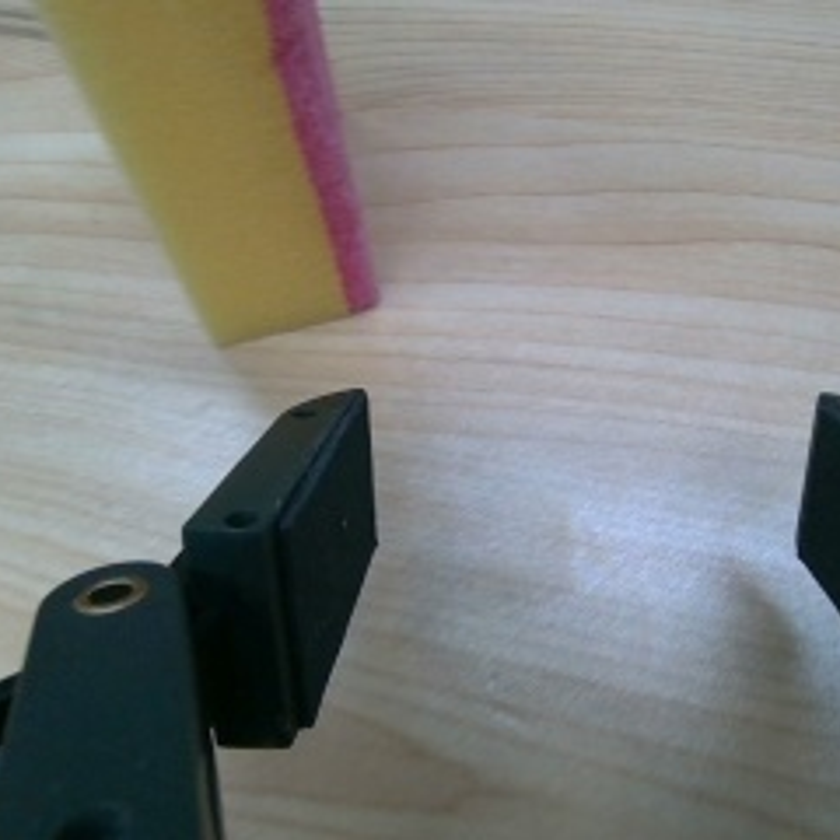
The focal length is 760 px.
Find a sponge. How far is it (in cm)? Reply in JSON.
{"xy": [215, 159], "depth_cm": 10.7}
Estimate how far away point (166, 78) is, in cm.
9.6
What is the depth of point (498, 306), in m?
0.144
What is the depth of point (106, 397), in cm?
13.4
